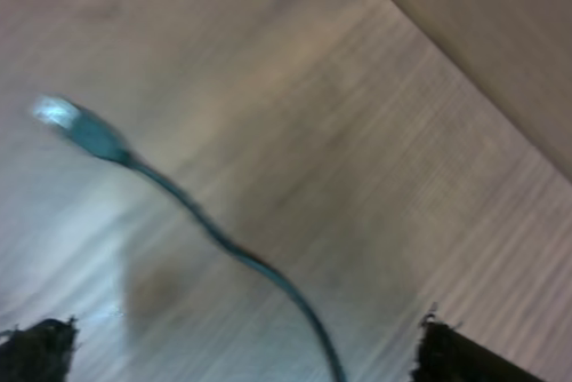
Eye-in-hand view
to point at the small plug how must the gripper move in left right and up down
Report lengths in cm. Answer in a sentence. Go 9.2 cm left and 3.6 cm up.
